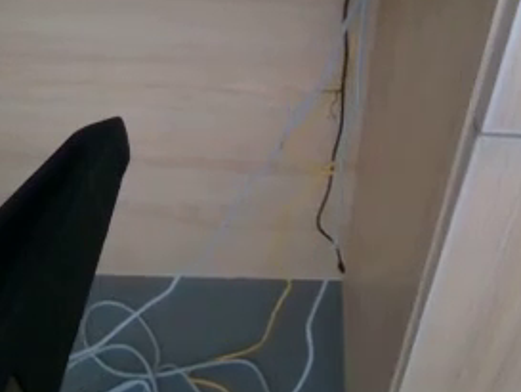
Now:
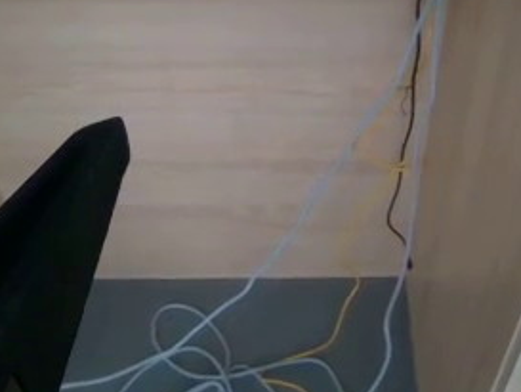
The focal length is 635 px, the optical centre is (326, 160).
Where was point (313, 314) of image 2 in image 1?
[245, 315]
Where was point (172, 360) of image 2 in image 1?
[100, 357]
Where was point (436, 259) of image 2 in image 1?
[359, 262]
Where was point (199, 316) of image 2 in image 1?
[129, 313]
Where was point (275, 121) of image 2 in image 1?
[207, 119]
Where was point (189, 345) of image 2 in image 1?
[117, 342]
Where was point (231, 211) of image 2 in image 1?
[165, 208]
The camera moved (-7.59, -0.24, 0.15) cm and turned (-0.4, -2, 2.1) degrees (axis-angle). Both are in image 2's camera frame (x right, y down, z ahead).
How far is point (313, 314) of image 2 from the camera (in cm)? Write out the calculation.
Match in image 1: (245, 315)
Lens distortion: small
Corrected for the turn = (245, 315) rotated by (0.4, 2, -2.1) degrees = (273, 312)
Disparity in x = 273 - 313 = -40 px
Pixels from centre = 273 - 326 = -53 px
Depth = (focal length · move right - pixels from centre · move ahead) / disparity = (635 · (-7.59) - (-53) · 0.15) / (-40) = (-4819.65 - (-7.95)) / (-40) = -4811.7 / (-40) = 120.3 cm
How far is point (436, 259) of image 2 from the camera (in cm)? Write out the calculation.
Match in image 1: (359, 262)
Lens distortion: small
Corrected for the turn = (359, 262) rotated by (0.4, 2, -2.1) degrees = (385, 256)
Disparity in x = 385 - 436 = -51 px
Pixels from centre = 385 - 326 = 59 px
Depth = (focal length · move right - pixels from centre · move ahead) / disparity = (635 · (-7.59) - 59 · 0.15) / (-51) = (-4819.65 - 8.85) / (-51) = -4828.5 / (-51) = 94.7 cm
